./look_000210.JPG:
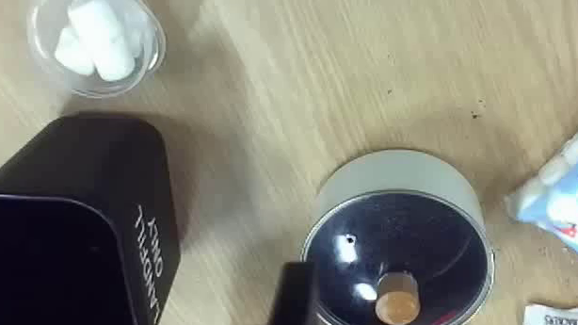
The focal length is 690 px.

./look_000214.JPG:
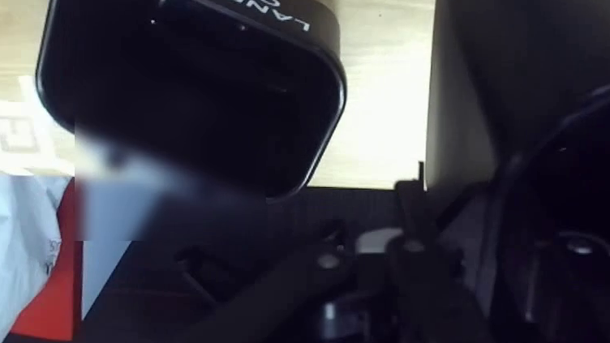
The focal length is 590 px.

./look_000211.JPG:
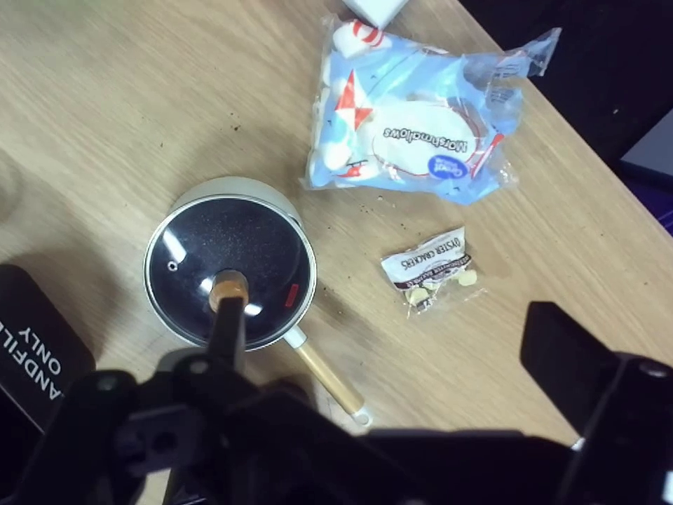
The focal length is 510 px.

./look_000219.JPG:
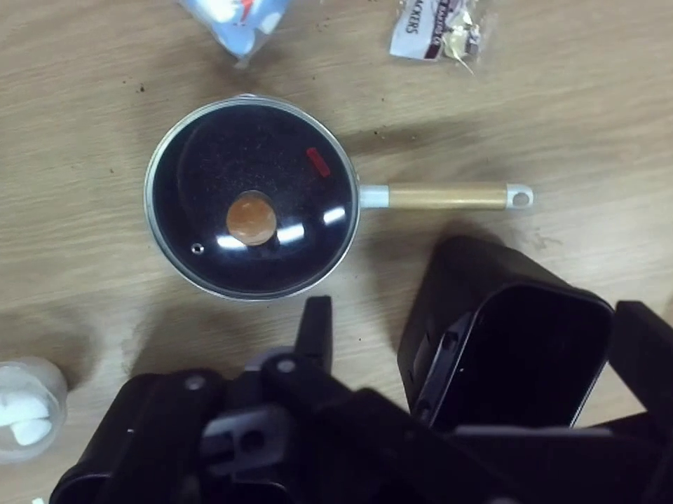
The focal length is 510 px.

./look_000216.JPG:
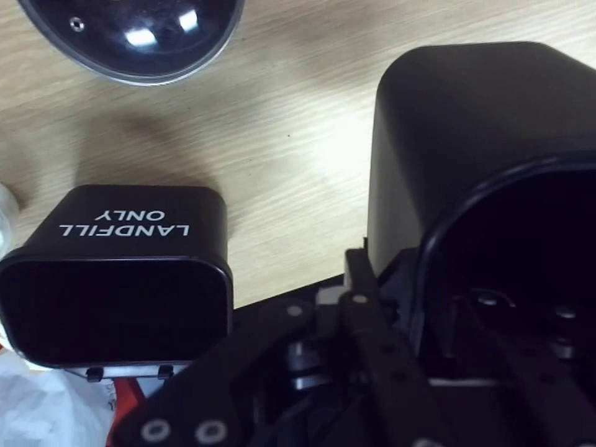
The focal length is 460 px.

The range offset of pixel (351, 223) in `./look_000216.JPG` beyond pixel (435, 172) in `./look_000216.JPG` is 16.6 in.
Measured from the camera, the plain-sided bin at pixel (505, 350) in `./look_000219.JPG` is 21.4 in away.
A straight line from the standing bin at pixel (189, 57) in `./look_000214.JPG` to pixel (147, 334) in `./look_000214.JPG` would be 54.3 in long.
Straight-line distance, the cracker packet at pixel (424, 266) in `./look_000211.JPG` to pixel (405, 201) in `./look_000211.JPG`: 3.1 in.
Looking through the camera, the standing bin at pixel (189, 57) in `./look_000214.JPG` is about 21.3 in away.
